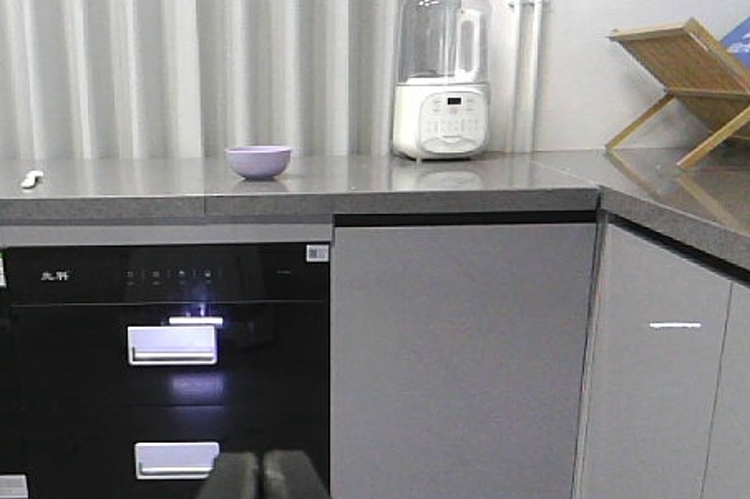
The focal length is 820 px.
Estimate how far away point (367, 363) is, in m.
1.51
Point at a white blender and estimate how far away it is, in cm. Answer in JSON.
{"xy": [445, 75], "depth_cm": 182.6}
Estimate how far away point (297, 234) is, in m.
1.44
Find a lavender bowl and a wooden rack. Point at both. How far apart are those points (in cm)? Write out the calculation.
Lavender bowl: at (259, 161), depth: about 154.2 cm
Wooden rack: at (704, 93), depth: about 168.1 cm
Offset in the image plane: about 90.9 cm
Depth offset = 168.1 - 154.2 = 13.9 cm
Straight-line distance = sqrt(offset in the image plane^2 + depth offset^2) = sqrt(90.9^2 + 13.9^2) = 92.0 cm
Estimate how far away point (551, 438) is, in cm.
154.4
